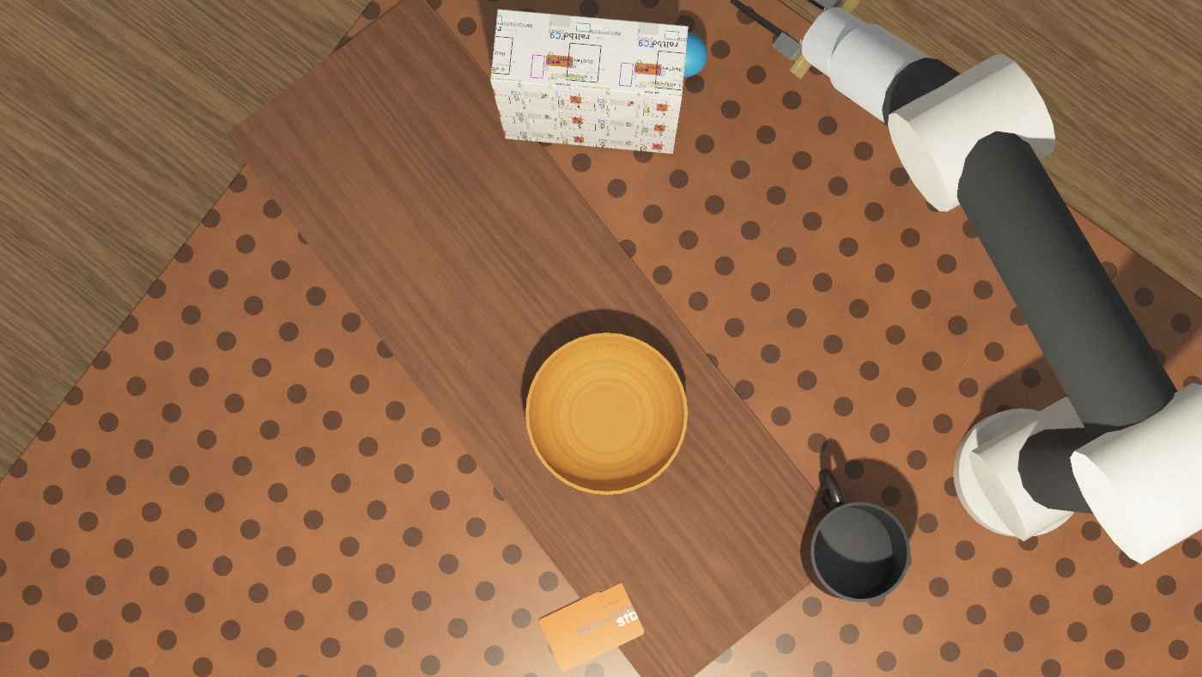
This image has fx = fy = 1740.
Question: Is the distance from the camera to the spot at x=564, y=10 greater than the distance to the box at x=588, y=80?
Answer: yep

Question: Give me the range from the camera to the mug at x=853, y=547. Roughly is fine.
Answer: 1.6 m

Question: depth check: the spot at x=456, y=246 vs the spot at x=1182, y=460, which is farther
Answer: the spot at x=456, y=246

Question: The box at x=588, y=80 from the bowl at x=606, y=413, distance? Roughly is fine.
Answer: 0.3 m

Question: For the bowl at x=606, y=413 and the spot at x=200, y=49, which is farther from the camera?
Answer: the spot at x=200, y=49

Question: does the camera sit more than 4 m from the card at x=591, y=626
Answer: nope

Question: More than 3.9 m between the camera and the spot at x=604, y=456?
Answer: nope

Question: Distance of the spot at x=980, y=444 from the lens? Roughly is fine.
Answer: 1.6 m

